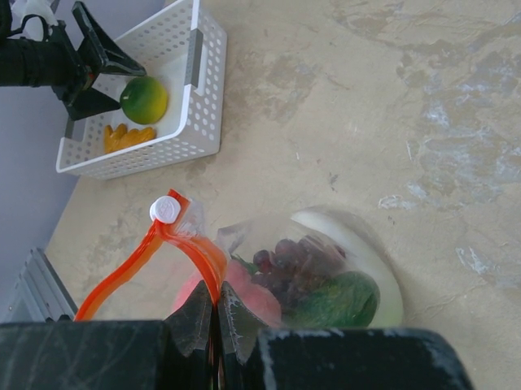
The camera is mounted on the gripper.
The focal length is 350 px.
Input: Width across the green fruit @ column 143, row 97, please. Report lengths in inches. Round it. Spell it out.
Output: Three inches.
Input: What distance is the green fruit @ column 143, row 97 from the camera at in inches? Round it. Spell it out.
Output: Twenty-one inches.
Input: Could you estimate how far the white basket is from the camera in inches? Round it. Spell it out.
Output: Twenty-two inches.
